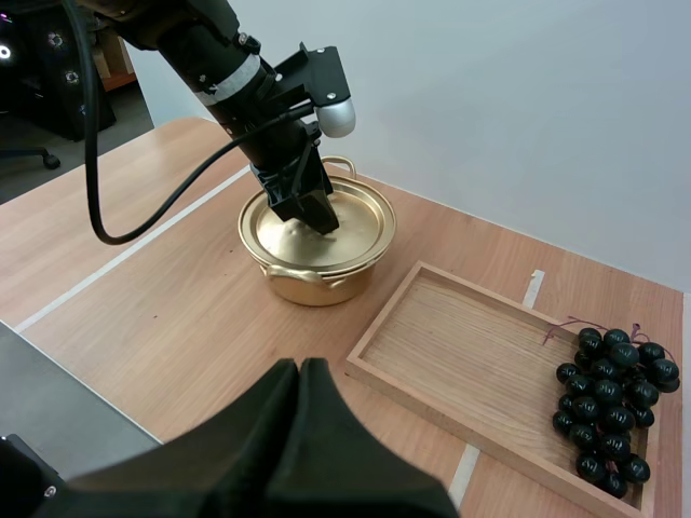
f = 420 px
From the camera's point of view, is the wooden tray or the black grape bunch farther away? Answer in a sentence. The farther one is the wooden tray.
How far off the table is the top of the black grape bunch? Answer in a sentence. It reaches 6.8 centimeters.
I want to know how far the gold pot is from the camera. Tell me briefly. Depth: 40.7 centimeters.
